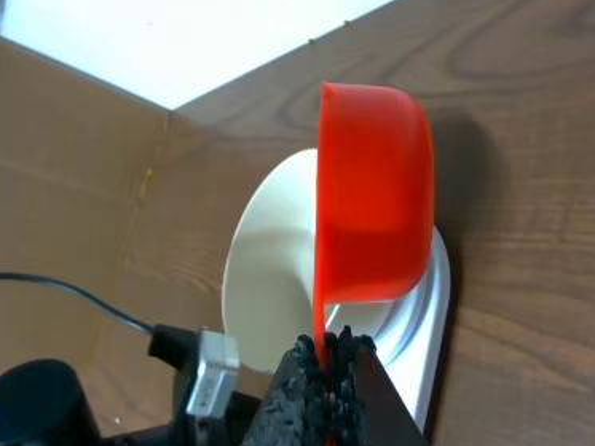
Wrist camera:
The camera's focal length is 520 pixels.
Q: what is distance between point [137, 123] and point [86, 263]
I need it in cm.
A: Approximately 30.6 centimeters.
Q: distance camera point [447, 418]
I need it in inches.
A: Maybe 13.7 inches.
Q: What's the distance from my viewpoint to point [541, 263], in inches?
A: That's 12.7 inches.
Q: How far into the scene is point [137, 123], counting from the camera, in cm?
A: I'd estimate 109.3 centimeters.
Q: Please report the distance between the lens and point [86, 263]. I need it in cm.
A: 105.3 centimeters or so.
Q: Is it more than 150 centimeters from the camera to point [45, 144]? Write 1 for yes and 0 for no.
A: 0
